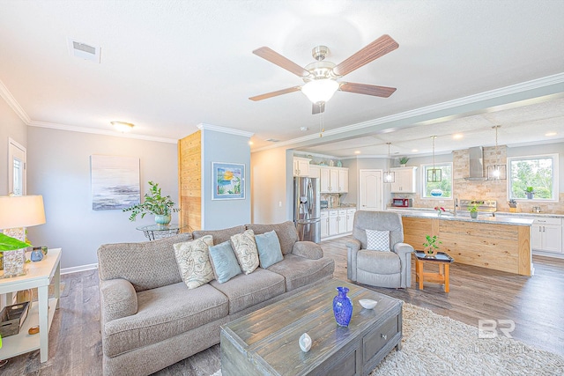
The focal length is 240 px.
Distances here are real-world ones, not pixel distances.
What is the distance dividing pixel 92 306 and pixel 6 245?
2.58 m

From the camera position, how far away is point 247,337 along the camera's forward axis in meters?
1.62

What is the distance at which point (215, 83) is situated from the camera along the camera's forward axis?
2580mm

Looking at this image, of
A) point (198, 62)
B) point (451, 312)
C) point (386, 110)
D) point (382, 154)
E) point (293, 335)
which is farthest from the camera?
point (382, 154)

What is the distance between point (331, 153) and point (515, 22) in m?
5.72

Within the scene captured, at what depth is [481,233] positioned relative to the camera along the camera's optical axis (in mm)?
4289

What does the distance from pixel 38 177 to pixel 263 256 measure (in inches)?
159

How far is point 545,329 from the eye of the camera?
2391mm

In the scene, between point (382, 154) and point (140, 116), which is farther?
point (382, 154)

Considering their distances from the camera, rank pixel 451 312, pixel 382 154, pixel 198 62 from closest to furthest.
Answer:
pixel 198 62 → pixel 451 312 → pixel 382 154

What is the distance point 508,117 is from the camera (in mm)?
3771

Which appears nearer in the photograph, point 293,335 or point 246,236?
point 293,335

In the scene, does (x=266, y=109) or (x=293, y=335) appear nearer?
(x=293, y=335)

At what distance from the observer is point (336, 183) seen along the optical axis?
7590 mm

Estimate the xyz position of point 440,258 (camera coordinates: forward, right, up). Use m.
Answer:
(3.29, 2.18, -0.97)

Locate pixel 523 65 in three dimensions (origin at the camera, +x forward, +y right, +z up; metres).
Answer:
(2.22, 2.26, 1.14)

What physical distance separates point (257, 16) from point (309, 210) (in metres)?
4.83

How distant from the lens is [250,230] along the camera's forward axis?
3.14 meters

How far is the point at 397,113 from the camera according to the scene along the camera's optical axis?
359 centimetres

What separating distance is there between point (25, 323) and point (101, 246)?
960 millimetres

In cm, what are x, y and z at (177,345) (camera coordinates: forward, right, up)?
(191, -84, -127)

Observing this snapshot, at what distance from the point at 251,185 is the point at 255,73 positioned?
462 cm

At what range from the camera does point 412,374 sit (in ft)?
5.95
